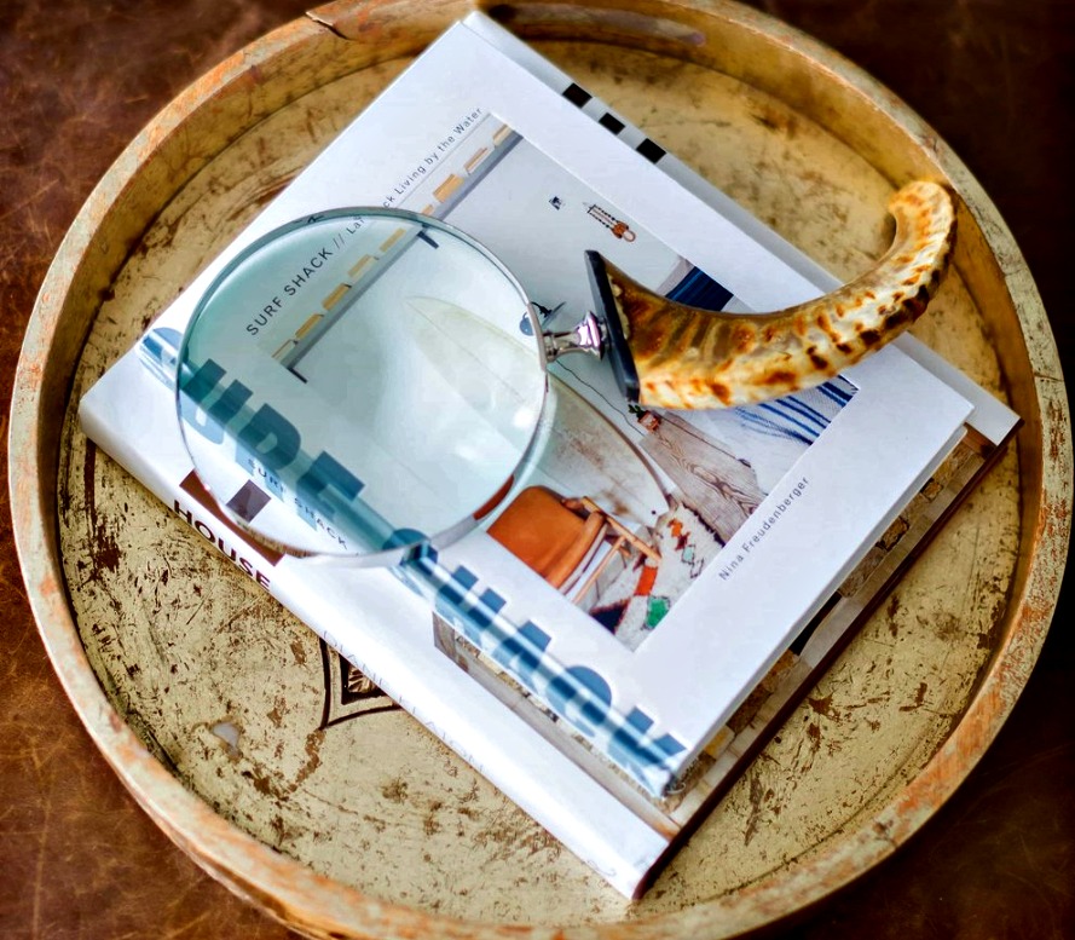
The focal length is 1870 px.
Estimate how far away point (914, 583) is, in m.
0.706
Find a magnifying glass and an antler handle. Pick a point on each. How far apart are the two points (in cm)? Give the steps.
Magnifying glass: pixel (454, 369), depth ≈ 65.6 cm
Antler handle: pixel (776, 338), depth ≈ 65.1 cm
Difference in the image plane ≈ 11.3 cm
Depth difference = 65.6 − 65.1 = 0.5 cm
Distance = √(difference in the image plane² + depth difference²) = √(11.3² + 0.5²) = 11.3 cm
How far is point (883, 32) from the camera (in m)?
0.816
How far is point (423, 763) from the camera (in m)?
0.688
